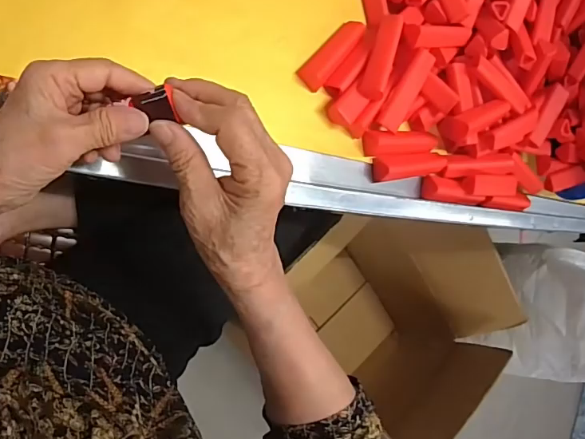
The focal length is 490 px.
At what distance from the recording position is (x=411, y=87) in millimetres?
447

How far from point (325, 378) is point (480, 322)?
0.760m

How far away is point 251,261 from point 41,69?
0.164 metres

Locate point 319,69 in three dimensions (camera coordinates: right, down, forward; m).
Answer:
(0.027, -0.134, 0.433)

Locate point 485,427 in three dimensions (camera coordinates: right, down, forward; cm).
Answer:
(61.5, 66.9, 136.8)

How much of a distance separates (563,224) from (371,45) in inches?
14.82

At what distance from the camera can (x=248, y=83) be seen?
403 mm

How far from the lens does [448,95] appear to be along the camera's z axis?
1.498 ft

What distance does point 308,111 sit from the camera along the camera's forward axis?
1.421ft

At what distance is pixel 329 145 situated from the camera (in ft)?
1.458

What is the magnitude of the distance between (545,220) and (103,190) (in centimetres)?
55.3

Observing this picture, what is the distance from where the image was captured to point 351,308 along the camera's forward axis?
115.5cm

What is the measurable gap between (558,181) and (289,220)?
34.3 cm

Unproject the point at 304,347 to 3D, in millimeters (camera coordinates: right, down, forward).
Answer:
(10, 89, 334)

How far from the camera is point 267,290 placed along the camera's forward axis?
313mm

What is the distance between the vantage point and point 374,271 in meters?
1.131

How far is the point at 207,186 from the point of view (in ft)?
0.892
